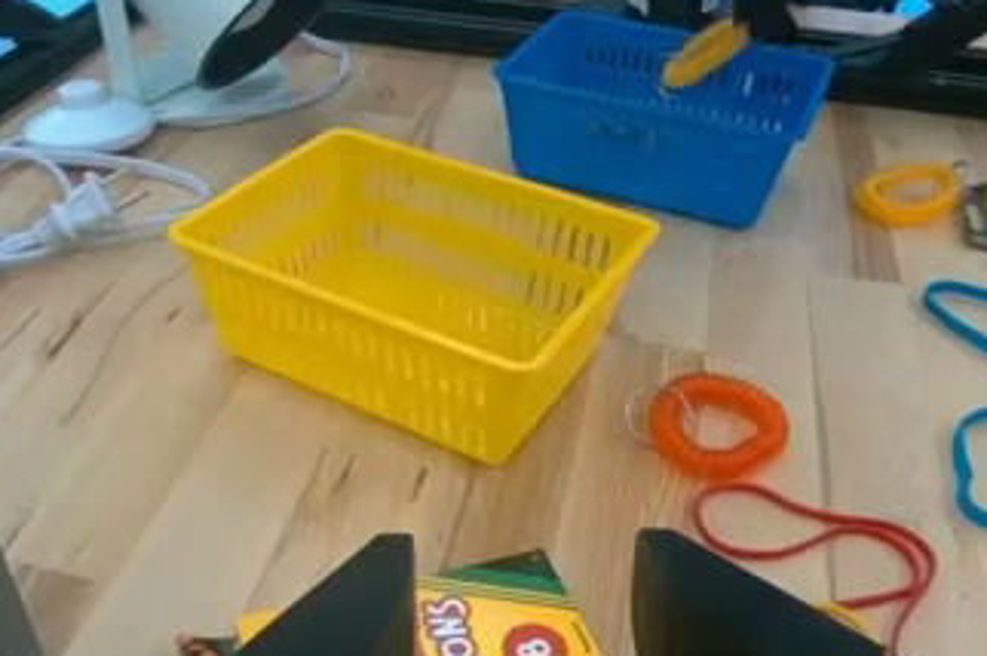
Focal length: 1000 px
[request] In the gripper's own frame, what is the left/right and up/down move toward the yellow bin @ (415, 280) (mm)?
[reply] In gripper coordinates, pointing the fingers straight at the yellow bin @ (415, 280) calls for a shift of 24 mm left and 44 mm down.
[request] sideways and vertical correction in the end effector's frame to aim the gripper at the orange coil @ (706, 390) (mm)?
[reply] It's 91 mm right and 72 mm down in the gripper's frame.
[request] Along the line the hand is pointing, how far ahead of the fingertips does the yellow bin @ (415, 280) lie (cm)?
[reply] Around 33.5 cm to go.
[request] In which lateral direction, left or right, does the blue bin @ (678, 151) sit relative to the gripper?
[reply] Right, that's it.
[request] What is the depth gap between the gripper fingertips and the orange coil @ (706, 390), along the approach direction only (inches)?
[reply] That'd be 10.6 in.
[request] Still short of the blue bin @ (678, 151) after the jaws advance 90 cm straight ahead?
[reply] no
